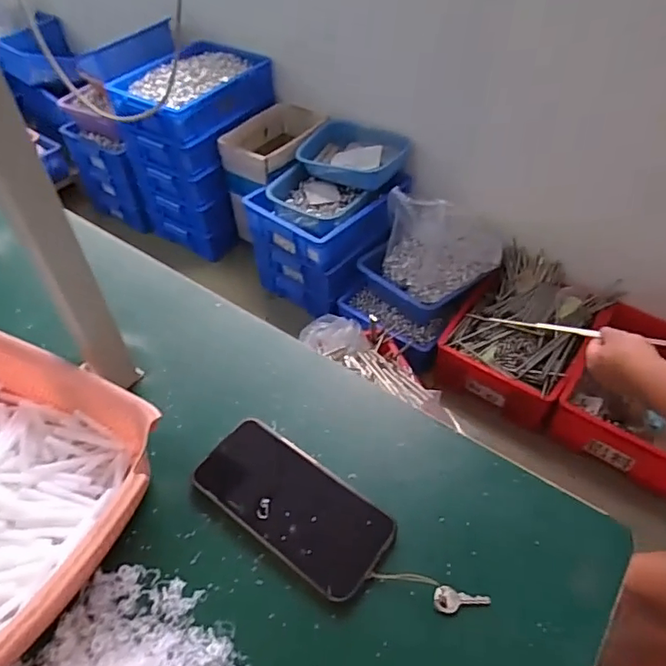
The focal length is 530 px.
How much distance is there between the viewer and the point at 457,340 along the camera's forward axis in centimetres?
129.8

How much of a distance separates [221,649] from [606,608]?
266mm

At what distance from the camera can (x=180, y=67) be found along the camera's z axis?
1507 millimetres

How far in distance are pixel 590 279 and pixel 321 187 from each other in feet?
2.452

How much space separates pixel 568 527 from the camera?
16.05 inches

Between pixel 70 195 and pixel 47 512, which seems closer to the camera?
pixel 47 512

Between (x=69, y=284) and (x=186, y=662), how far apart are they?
278mm

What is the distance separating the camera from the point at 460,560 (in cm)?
39.5

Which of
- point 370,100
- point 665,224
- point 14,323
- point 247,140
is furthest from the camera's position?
point 370,100

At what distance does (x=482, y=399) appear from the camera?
4.231 ft

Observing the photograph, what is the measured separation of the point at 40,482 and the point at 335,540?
229 mm

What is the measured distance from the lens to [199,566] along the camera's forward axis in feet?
1.289

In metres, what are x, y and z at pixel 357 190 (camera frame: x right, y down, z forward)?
(0.068, -0.386, 1.430)

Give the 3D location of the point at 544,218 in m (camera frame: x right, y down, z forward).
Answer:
(0.544, -0.295, 1.358)

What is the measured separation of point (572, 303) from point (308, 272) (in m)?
0.676

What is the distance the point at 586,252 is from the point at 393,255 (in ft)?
1.589

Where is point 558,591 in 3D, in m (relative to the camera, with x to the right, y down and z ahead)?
(0.163, 0.186, 0.380)

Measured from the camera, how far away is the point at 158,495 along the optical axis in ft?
1.419

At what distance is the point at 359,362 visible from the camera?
48.92 inches

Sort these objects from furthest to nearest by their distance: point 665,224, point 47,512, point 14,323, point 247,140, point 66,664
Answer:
point 247,140 → point 665,224 → point 14,323 → point 47,512 → point 66,664

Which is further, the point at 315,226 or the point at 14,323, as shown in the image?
the point at 315,226

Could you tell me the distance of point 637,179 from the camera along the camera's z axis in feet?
4.023

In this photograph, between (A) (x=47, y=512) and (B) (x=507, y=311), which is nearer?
(A) (x=47, y=512)
